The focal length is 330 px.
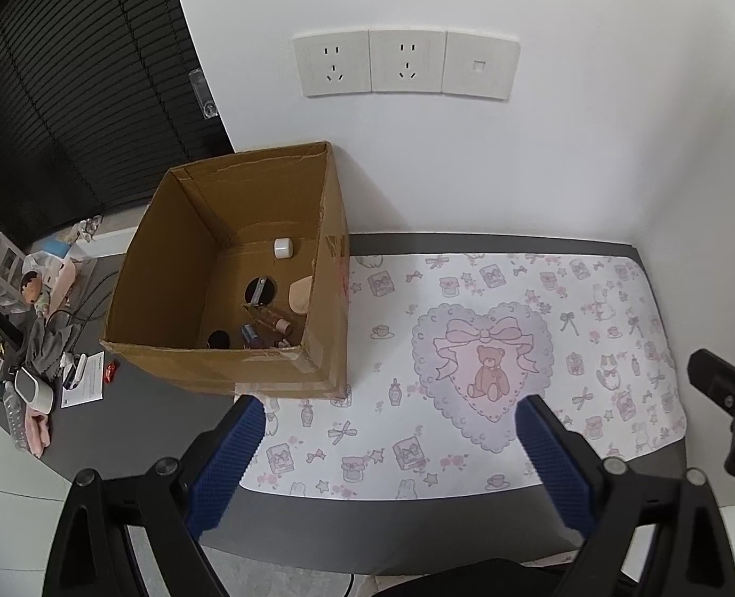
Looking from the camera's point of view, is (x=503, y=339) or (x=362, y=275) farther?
(x=362, y=275)

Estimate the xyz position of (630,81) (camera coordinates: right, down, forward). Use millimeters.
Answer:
(340, -296, 255)

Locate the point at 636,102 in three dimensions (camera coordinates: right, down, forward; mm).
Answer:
(369, -283, 279)

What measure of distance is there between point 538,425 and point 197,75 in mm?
487

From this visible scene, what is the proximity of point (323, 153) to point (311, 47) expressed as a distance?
158 mm

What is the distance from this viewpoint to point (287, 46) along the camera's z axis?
0.947ft

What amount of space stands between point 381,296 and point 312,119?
11.66 inches

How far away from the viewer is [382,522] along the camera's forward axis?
0.376 metres

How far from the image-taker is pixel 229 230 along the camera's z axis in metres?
0.573

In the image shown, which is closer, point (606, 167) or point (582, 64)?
point (582, 64)

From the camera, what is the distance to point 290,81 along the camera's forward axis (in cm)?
33.4

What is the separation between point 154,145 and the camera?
44.1 centimetres

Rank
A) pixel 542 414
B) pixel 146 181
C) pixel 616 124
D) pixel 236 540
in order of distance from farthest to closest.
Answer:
pixel 146 181
pixel 236 540
pixel 616 124
pixel 542 414

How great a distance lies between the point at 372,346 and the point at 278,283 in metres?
0.195

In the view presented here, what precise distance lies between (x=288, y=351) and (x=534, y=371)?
382 mm

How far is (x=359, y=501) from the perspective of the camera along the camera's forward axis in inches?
15.49

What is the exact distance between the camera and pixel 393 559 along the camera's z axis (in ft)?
1.138

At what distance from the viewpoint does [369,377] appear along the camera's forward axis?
1.567 ft

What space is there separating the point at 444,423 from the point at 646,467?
0.383 m

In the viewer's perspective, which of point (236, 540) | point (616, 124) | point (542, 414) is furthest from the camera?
point (236, 540)

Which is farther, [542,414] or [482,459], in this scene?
[482,459]

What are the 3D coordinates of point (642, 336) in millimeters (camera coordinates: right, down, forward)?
(516, 69, 456)

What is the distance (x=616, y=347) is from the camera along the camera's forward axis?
45.4 centimetres
